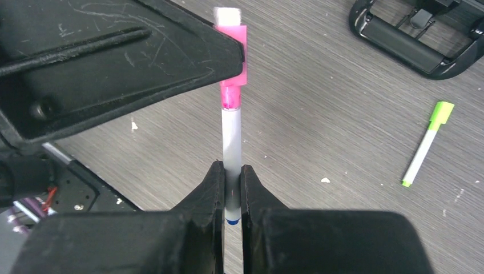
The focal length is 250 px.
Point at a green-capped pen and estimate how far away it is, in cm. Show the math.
Location: (442, 109)
Edge pixels: (407, 186), (446, 102)
Span in pixels = sqrt((446 - 407)^2 + (186 - 102)^2) = 93 px
Physical span: about 10.5 cm
Depth = focal length * physical span / span in pixels = 250 * 10.5 / 93 = 28.2 cm
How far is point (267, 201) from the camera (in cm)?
8.9
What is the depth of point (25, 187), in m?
0.34
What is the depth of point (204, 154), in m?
0.34
